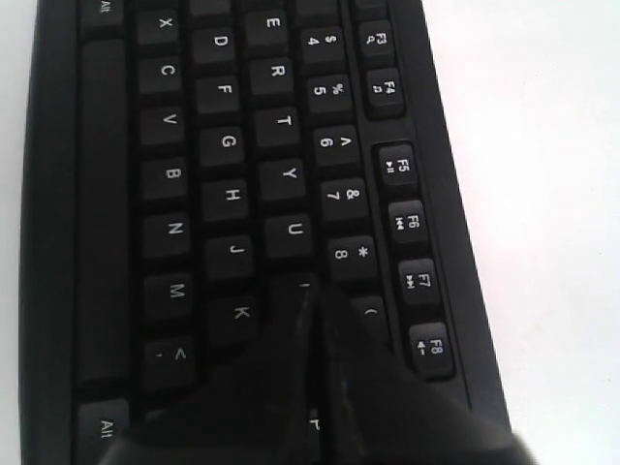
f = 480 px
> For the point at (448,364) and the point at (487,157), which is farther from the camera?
The point at (487,157).
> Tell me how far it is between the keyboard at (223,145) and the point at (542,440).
14 centimeters.
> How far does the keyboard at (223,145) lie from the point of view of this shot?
16 centimeters.
